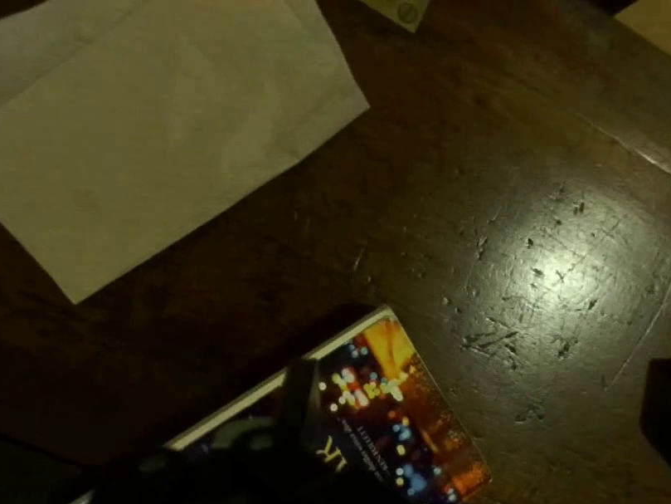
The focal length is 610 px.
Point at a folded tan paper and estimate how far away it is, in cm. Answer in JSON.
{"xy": [160, 158], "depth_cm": 28.2}
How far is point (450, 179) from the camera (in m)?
0.317
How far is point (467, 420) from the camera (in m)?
0.327
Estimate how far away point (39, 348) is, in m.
0.282
